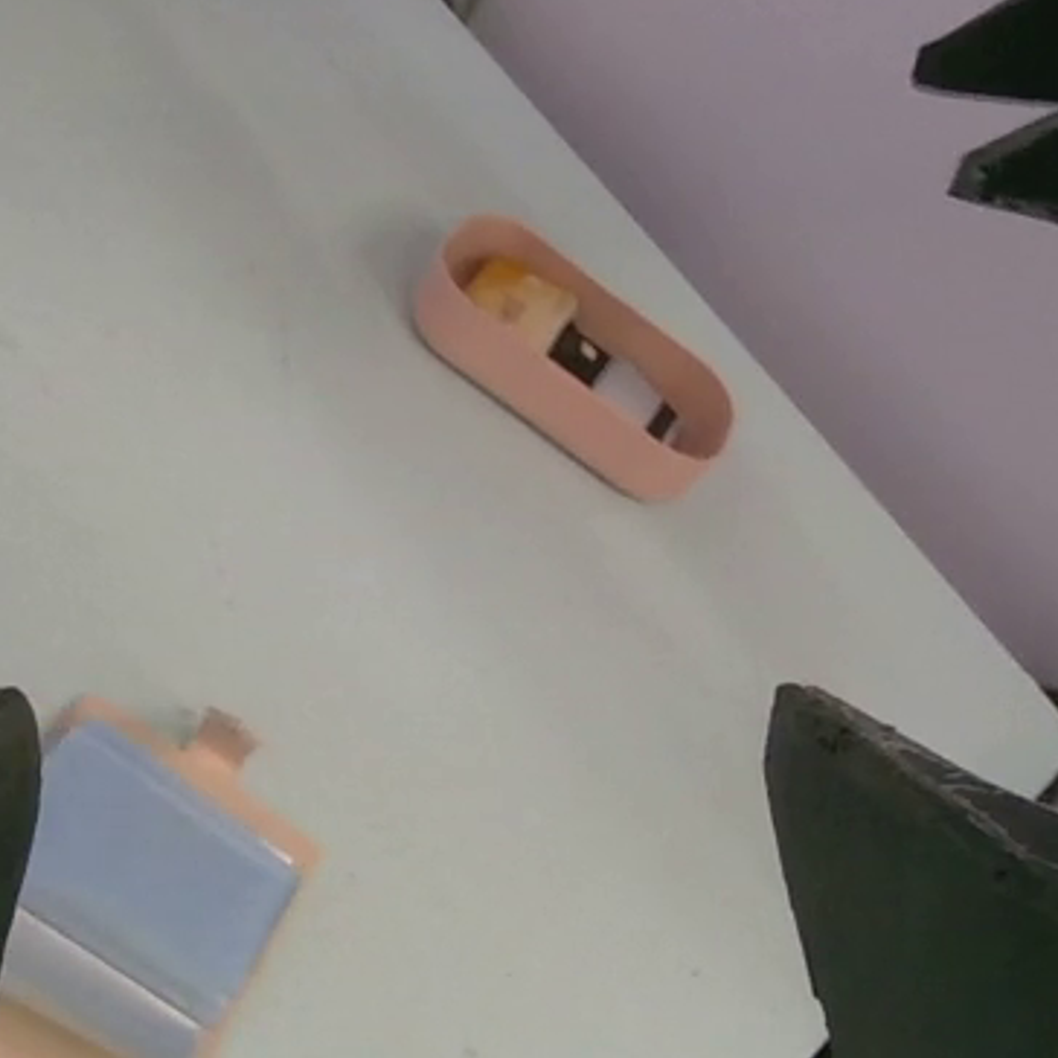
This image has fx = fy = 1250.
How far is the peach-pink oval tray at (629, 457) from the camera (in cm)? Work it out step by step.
Real size ≈ 18.9 cm
Edges: (437, 258), (709, 462)
Size in the image = √((709 - 437)² + (462 - 258)²) = 340 px
Depth = focal length · real size / size in the image = 1250 · 18.9 / 340 = 69.5 cm
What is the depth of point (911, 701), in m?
0.698
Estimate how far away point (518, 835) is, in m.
0.511
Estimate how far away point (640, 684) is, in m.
0.599
